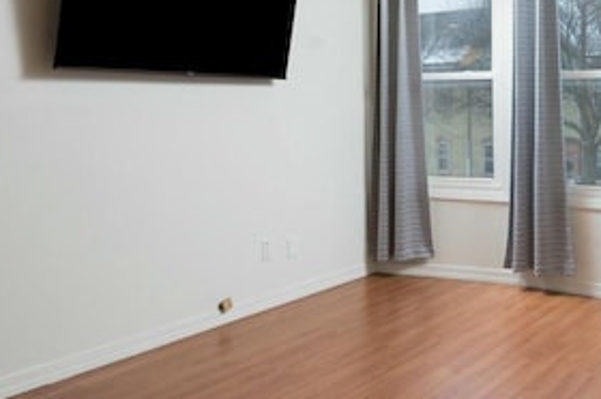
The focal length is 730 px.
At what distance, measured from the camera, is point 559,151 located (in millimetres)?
4455

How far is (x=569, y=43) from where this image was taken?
4.54 metres

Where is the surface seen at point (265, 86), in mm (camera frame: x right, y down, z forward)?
(-205, -687, 4416)

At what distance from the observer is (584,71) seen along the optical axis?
177 inches

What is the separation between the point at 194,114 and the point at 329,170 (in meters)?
1.24

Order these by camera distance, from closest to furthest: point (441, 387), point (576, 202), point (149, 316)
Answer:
1. point (441, 387)
2. point (149, 316)
3. point (576, 202)

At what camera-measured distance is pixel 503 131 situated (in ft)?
15.9

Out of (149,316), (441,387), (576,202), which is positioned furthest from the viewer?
(576,202)

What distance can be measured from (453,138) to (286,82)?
1351 mm

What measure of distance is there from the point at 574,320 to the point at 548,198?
0.81 meters

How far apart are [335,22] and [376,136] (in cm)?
85

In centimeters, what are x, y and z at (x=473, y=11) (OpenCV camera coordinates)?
(122, -132, 493)

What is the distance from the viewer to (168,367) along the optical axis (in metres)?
3.63

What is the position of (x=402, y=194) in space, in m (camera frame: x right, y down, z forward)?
(0.72, -0.04, 5.05)

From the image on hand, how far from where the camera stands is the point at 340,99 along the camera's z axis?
196 inches

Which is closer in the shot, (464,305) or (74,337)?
(74,337)

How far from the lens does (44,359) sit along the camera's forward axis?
3.47 meters

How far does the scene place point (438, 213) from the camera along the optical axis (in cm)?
517

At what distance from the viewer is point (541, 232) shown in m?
4.53

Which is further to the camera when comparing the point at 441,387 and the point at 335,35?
the point at 335,35

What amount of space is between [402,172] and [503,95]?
87 cm

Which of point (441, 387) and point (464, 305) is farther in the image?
point (464, 305)

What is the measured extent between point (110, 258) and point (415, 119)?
91.4 inches
